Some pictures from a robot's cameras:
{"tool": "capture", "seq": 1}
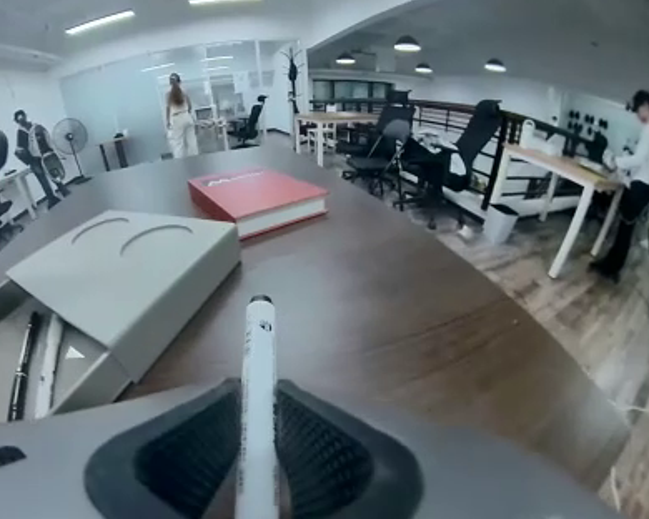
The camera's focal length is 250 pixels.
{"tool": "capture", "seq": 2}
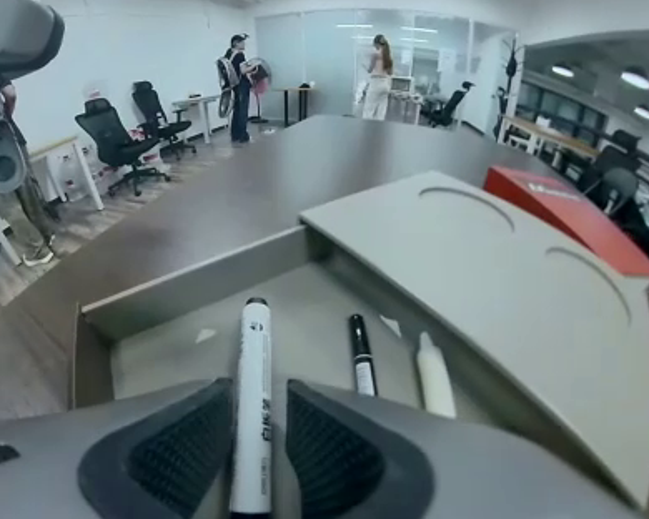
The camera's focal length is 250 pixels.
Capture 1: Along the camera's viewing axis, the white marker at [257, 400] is 0.1 m out.
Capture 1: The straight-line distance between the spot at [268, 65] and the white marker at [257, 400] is 5.9 m.
